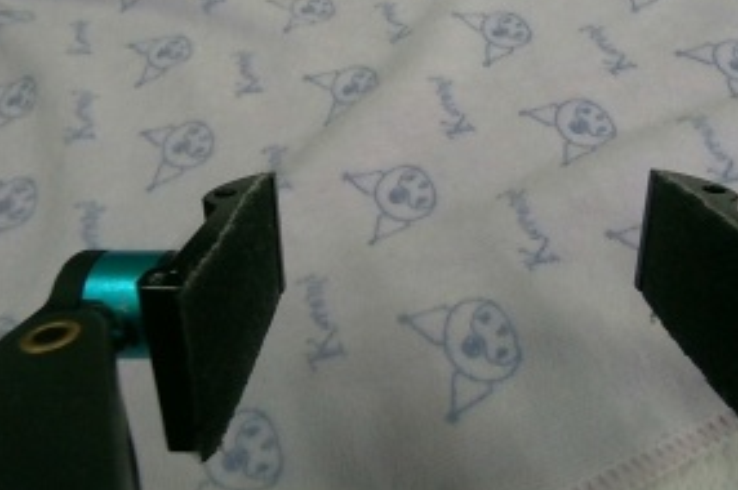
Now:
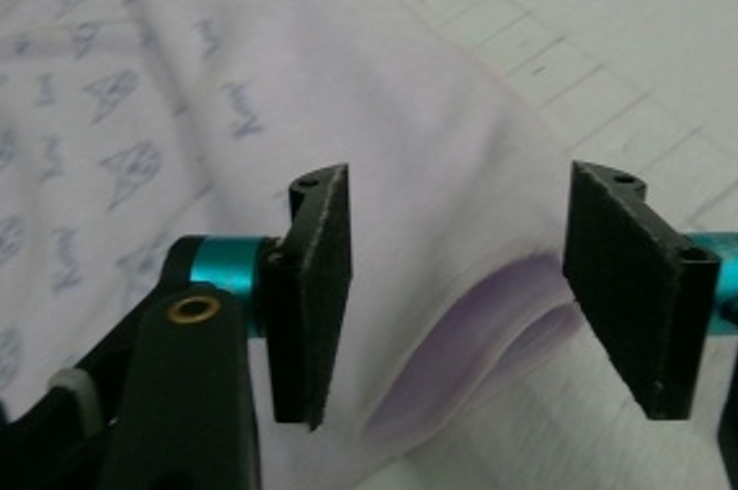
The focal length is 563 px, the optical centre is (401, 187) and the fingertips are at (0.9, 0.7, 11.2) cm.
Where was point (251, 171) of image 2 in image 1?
[327, 164]
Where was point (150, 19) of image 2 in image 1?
out of view
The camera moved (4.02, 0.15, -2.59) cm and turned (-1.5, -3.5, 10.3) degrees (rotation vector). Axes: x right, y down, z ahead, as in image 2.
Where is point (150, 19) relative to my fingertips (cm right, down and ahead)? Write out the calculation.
Match in image 1: out of view, so can't triangulate
Depth by eye ≈ 26.0 cm
Right of the camera = (x - centre x) * depth / focal length = (150 - 401) * 26.0 / 563 = -11.6 cm
Down from the camera = (y - centre y) * depth / focal length = (19 - 187) * 26.0 / 563 = -7.8 cm
From the fingertips = (right, down, depth) - fingertips = (-11.6, -7.8, 26.0) - (0.9, 0.7, 11.2) = (-12.5, -8.5, 14.8) cm
Between the fingers? no
